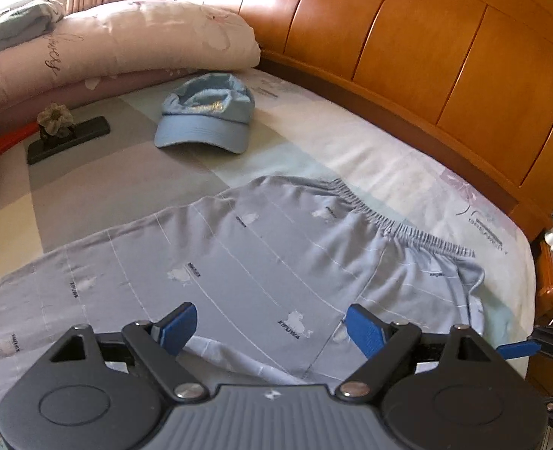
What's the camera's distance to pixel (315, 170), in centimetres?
43.8 centimetres
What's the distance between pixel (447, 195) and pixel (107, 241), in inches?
22.1 inches
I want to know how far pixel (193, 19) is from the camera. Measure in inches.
22.5 inches
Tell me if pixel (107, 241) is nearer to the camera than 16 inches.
Yes
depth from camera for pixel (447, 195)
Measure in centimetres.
47.8 centimetres
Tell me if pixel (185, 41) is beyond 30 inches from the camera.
No
